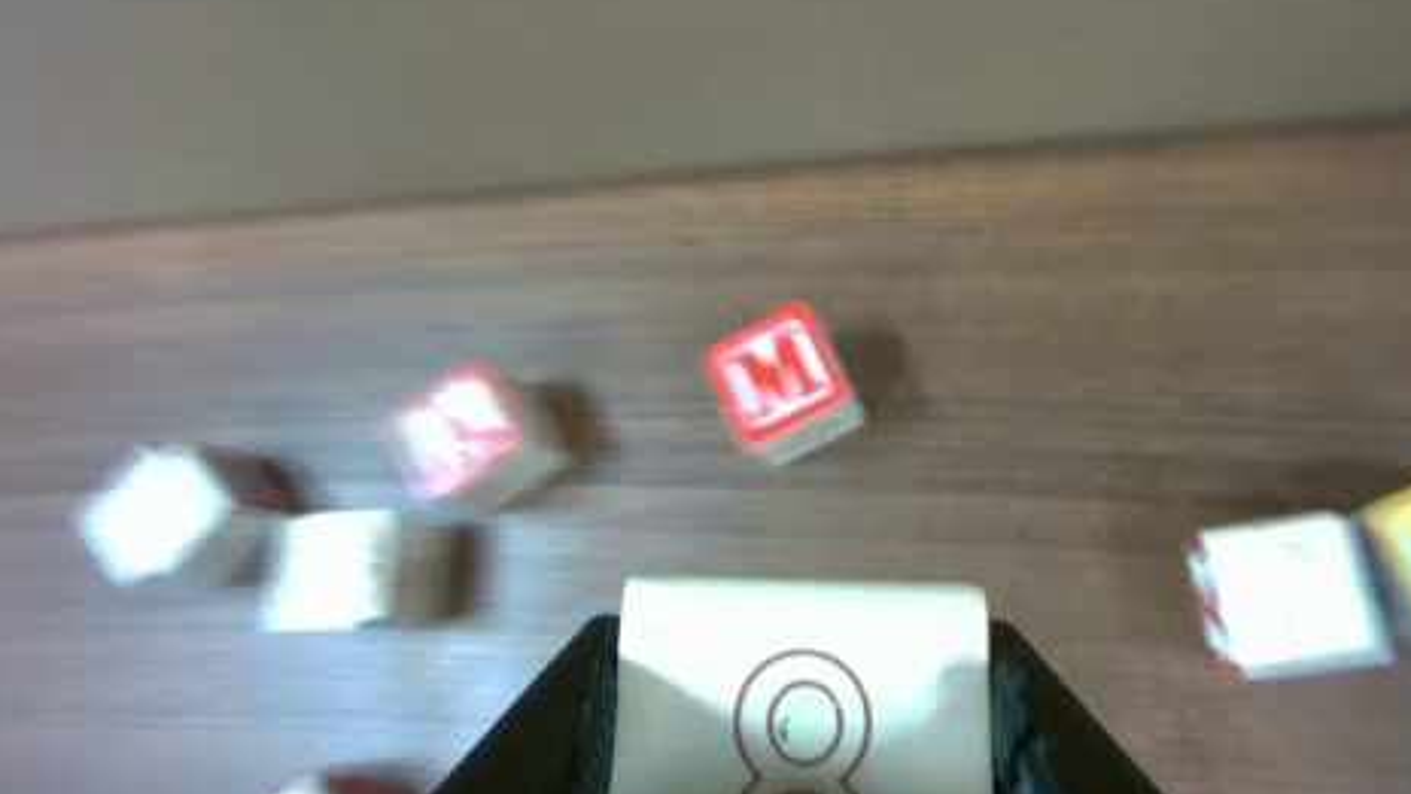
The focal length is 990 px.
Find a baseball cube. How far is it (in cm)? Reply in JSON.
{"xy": [1290, 616], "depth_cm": 21.7}
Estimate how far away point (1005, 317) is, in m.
0.282
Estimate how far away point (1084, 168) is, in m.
0.291
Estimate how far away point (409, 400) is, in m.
0.314
